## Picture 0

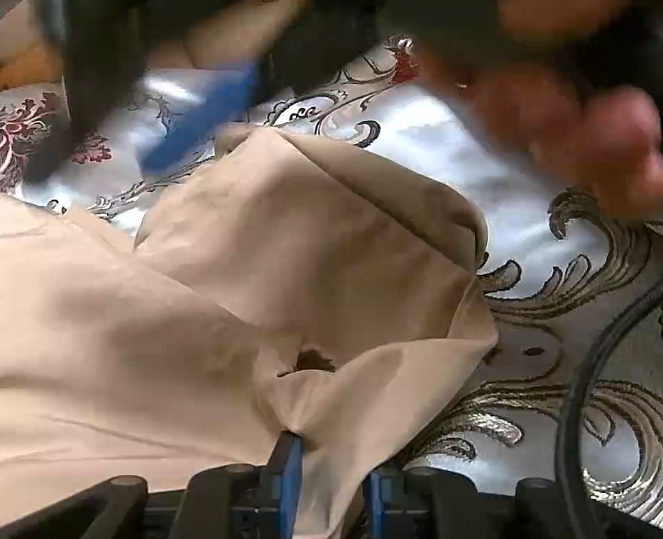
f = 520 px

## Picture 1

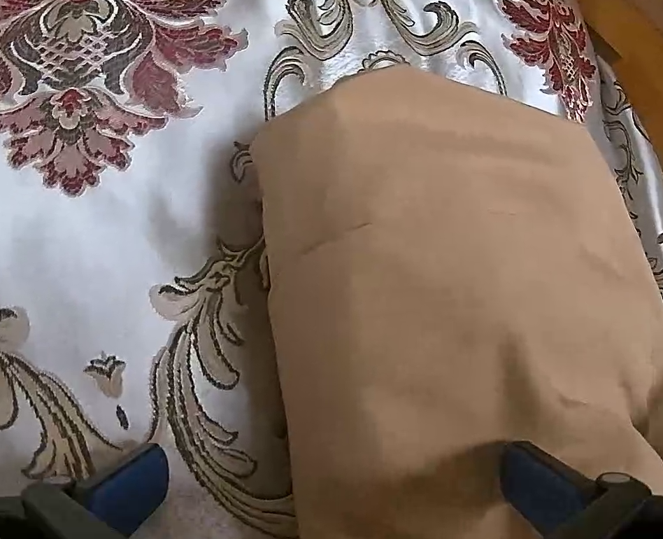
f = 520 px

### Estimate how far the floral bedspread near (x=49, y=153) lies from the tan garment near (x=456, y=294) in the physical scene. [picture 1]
Somewhere around 16.7cm.

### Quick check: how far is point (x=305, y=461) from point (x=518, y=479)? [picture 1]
About 6.7cm apart.

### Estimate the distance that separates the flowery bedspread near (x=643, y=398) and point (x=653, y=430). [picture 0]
Somewhere around 1.3cm.

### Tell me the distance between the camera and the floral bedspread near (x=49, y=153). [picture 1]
I'd say 18.6cm.

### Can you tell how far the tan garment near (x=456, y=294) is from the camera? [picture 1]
Approximately 16.9cm.

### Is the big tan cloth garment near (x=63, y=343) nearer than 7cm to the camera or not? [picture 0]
No.

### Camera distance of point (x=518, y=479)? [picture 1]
About 12.6cm from the camera.

